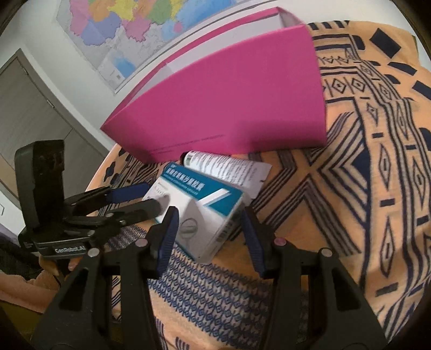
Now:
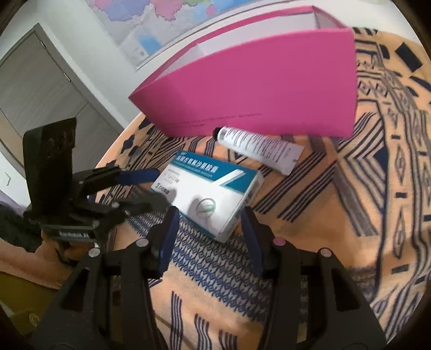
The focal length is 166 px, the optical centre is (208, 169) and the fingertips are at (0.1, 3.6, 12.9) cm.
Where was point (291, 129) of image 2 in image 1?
[259, 145]
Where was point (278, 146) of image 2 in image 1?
[243, 167]
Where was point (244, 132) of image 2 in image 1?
[209, 156]
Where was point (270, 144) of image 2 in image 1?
[235, 167]
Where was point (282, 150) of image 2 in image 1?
[248, 172]
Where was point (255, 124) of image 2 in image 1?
[221, 144]
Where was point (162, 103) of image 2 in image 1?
[135, 128]
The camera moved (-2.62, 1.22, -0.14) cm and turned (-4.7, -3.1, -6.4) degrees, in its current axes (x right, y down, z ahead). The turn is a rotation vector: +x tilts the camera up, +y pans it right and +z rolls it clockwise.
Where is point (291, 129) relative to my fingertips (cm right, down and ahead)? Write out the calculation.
In image 1: (259, 145)
Lens distortion: too large to triangulate
Depth by eye ≈ 15.3 cm
Right of the camera ≈ 8.5 cm
Down from the camera ≈ -4.1 cm
Offset = (right, down, depth) − fingertips = (8.5, -4.1, 15.3) − (0.1, 3.6, 12.9) = (8.4, -7.7, 2.4) cm
If I closed now, would that point be between the fingertips? no
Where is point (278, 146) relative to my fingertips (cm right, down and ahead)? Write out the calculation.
In image 1: (243, 167)
Lens distortion: too large to triangulate
Depth by eye ≈ 14.6 cm
Right of the camera ≈ 6.5 cm
Down from the camera ≈ -2.1 cm
Offset = (right, down, depth) − fingertips = (6.5, -2.1, 14.6) − (0.1, 3.6, 12.9) = (6.4, -5.7, 1.7) cm
If I closed now, would that point be between the fingertips? no
